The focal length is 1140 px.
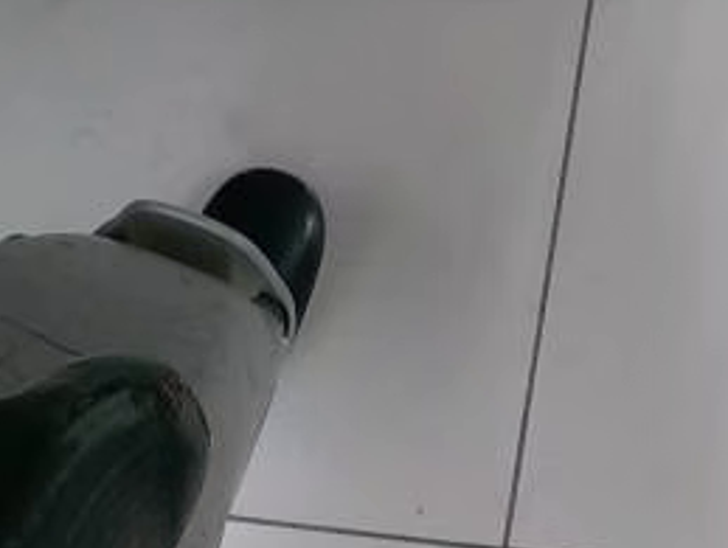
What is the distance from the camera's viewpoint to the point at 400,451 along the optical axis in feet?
1.98

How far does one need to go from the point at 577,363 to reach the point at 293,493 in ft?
0.55

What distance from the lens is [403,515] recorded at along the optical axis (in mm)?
608

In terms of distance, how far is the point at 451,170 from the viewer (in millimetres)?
589

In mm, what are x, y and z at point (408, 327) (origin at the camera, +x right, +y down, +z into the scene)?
(24, 28, 598)

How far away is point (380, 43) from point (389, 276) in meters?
0.12

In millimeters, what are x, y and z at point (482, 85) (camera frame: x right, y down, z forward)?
(61, -97, 584)

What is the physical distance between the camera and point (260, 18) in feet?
1.90

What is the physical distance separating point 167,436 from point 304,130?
50.1cm

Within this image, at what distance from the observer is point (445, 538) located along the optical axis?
0.61 metres

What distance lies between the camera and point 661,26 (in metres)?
0.58

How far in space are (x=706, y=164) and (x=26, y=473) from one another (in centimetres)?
55.7

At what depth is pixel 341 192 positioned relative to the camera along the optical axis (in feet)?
1.93

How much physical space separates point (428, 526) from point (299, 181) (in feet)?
0.65

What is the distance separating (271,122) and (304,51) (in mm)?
40

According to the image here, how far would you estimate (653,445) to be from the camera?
607 millimetres

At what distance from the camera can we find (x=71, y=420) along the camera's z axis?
0.08 m

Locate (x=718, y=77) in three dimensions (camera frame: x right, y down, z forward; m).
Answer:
(0.184, -0.102, 0.582)
